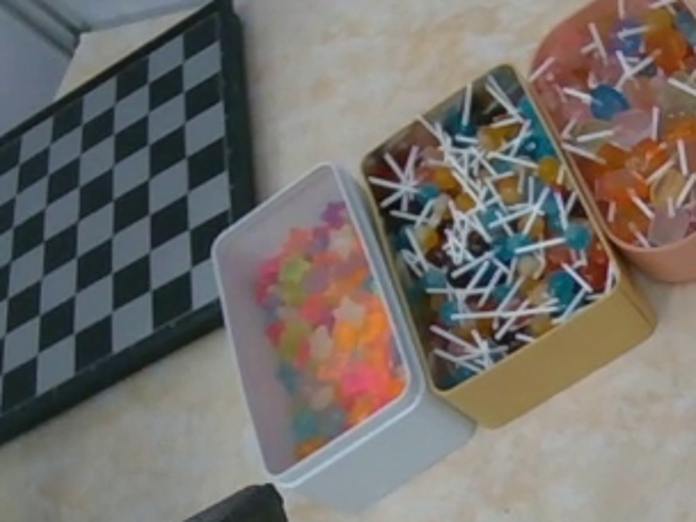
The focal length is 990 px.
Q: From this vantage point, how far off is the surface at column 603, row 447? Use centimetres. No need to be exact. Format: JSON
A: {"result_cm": 49}
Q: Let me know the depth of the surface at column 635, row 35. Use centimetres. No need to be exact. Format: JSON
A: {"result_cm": 56}
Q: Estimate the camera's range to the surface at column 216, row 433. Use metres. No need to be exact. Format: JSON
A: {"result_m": 0.66}
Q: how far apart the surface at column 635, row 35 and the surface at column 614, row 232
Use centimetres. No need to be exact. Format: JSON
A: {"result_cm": 13}
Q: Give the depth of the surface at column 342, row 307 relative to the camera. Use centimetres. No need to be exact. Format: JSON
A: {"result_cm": 62}
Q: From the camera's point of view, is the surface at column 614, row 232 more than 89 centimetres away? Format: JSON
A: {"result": false}
